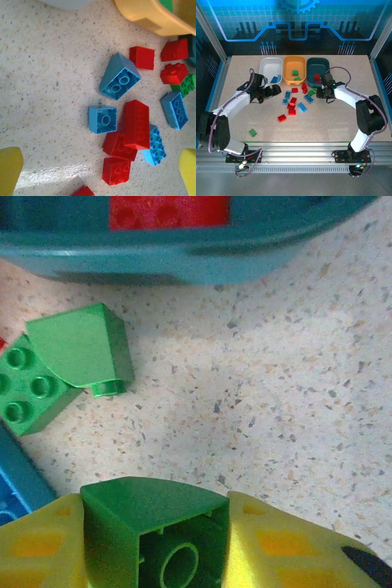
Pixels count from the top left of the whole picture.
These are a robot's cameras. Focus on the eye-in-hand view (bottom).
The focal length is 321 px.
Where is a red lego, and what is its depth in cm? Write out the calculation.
Pixel: (168, 210)
Endpoints: (110, 213), (229, 213)
Span in pixels = 229 - 110 = 119 px
Physical span ~ 4.8 cm
Distance = focal length * physical span / span in pixels = 321 * 4.8 / 119 = 12.9 cm
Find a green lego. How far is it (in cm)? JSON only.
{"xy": [135, 515], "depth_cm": 7.4}
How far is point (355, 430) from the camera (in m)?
0.132
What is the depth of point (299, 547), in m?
0.065
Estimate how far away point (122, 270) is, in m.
0.112
